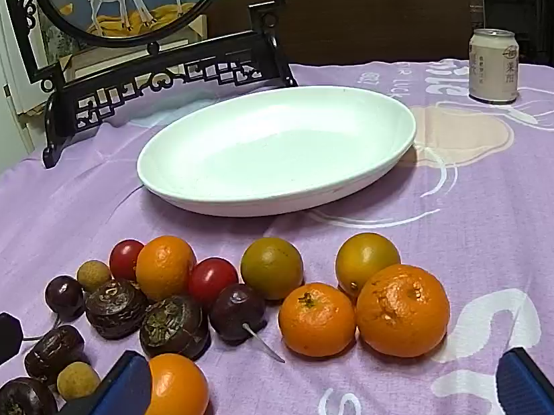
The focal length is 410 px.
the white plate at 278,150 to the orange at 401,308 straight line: 0.26 m.
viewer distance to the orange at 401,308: 0.18 m.
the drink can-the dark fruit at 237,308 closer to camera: The dark fruit.
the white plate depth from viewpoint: 0.39 m.
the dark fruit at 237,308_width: 0.03 m.
